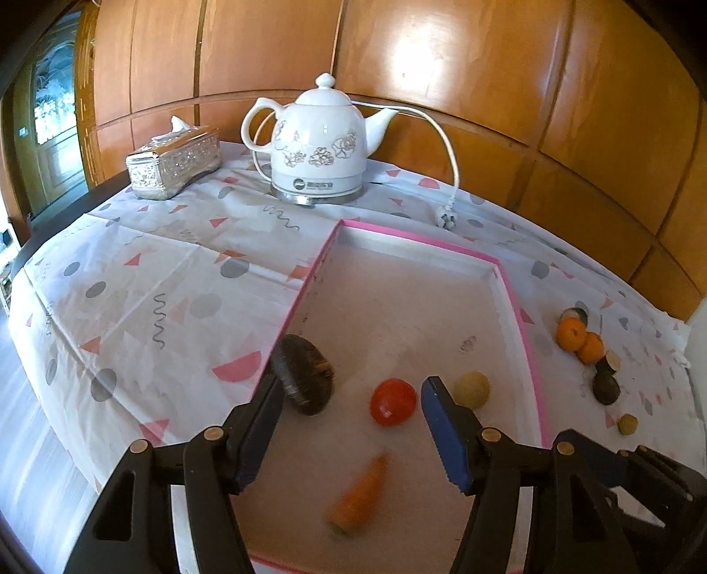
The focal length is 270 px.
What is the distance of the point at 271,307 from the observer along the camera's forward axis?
0.22 metres

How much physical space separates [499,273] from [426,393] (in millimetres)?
212

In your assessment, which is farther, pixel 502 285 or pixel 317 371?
pixel 502 285

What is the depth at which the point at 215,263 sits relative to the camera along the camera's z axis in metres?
0.26

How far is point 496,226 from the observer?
0.41 meters

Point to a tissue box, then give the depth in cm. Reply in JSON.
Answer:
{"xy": [175, 160], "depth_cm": 34.3}

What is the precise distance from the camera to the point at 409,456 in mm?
149

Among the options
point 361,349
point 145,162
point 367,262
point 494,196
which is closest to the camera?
point 361,349

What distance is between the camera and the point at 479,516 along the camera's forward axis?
1.69 inches

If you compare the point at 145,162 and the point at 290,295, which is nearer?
the point at 290,295

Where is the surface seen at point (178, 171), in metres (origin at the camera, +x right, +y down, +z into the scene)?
(-0.304, -0.240, 0.362)

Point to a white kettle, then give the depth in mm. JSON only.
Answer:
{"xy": [318, 146], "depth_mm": 309}

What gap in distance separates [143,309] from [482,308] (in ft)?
1.09

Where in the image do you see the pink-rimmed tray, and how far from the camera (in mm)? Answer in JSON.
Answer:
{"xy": [415, 238], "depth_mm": 283}

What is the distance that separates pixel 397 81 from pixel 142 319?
510 mm

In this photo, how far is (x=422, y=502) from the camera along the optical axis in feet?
0.42

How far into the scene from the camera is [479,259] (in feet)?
0.91

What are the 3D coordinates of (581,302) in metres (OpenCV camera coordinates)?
(0.357, -0.007, 0.309)

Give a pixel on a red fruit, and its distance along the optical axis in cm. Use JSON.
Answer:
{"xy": [393, 402], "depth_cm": 15.2}

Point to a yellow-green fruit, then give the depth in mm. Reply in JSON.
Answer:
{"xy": [473, 389], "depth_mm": 166}

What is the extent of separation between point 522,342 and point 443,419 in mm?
155

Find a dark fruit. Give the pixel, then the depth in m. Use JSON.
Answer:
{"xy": [305, 375], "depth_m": 0.143}

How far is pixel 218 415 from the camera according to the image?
151mm
